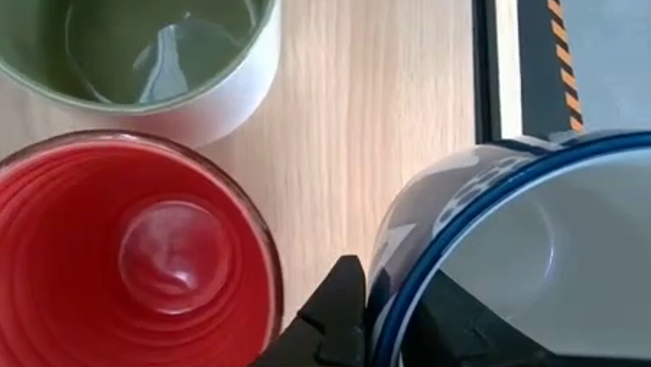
Taking 0.2 metres as the threshold, is the blue-rimmed white mug seen at x=614, y=237 beyond it from the camera?
A: No
B: Yes
Answer: A: No
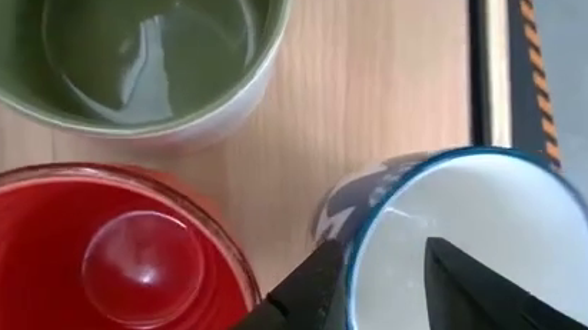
Taking 0.1 metres as the threshold, is the spot at x=225, y=202 beyond it from the camera?
A: Yes
B: No
Answer: A: Yes
